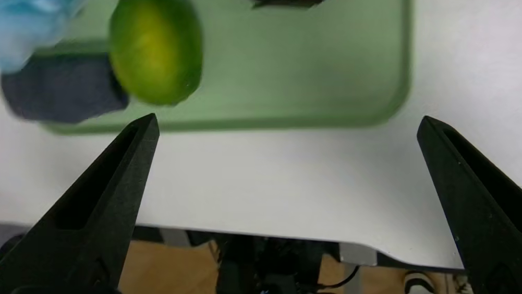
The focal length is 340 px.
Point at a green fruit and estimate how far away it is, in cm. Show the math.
Pixel: (154, 24)
Opposite edges: (109, 45), (201, 45)
Size in pixels = 201 - 109 = 92 px
True size ≈ 6.4 cm
Distance = focal length × true size / size in pixels = 340 × 6.4 / 92 = 23.7 cm
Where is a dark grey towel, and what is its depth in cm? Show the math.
Pixel: (63, 91)
Opposite edges: (63, 55), (65, 123)
Size in pixels = √((65 - 63)² + (123 - 55)²) = 68 px
True size ≈ 5.9 cm
Distance = focal length × true size / size in pixels = 340 × 5.9 / 68 = 29.5 cm
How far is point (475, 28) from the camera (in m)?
0.21
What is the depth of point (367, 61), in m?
0.24
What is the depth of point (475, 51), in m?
0.22
